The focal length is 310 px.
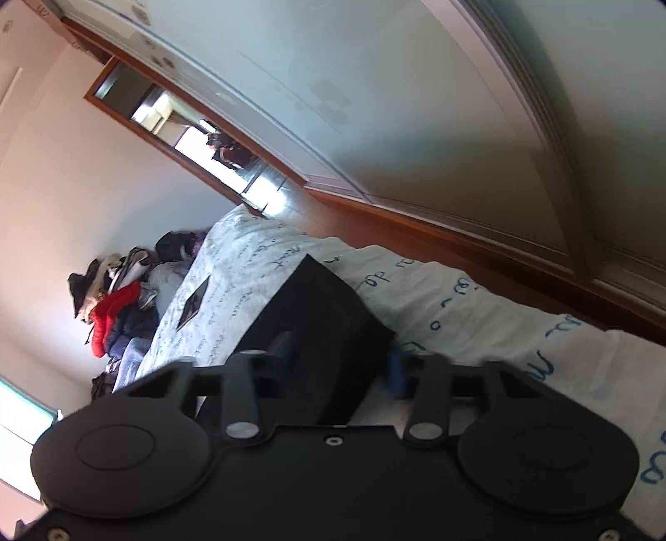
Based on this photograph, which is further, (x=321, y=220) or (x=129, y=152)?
(x=129, y=152)

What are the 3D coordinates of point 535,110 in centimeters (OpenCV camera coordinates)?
(18.8, -15.0, 21.9)

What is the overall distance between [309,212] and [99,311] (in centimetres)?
167.0

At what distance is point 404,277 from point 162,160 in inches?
105.98

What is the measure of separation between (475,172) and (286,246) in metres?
0.304

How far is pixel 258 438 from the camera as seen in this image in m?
0.054

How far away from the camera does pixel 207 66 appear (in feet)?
2.162

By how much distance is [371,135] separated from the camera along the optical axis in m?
0.534

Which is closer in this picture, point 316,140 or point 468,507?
point 468,507

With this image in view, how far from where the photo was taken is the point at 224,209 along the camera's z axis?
2.592m

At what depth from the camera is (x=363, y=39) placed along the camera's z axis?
0.281m

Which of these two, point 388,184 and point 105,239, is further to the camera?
point 105,239

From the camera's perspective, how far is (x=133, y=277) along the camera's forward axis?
2.064m

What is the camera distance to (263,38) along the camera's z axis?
390 mm

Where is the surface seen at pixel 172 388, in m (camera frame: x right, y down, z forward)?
(-0.042, 0.030, 0.067)

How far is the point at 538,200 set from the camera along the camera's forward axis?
35.0 centimetres

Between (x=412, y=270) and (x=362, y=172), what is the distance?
657 millimetres
